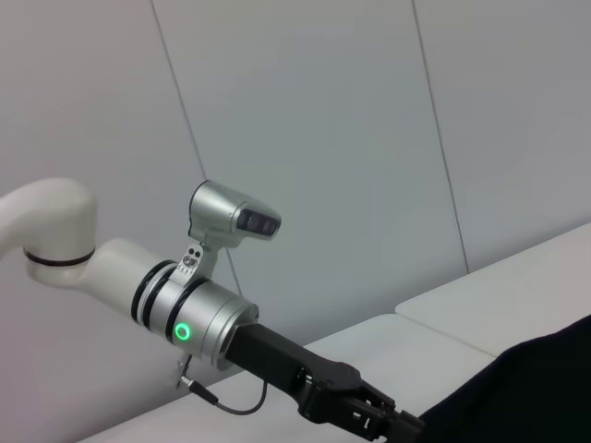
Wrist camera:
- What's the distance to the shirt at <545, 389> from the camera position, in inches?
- Around 22.1 inches
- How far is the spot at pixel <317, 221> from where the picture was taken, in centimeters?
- Around 87.6 centimeters
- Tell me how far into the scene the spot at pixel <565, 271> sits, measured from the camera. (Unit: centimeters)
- Around 84.5 centimeters
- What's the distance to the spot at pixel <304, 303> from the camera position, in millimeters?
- Around 890 millimeters
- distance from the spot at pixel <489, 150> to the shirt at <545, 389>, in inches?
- Around 19.3 inches
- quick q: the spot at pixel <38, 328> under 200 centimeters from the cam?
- Yes
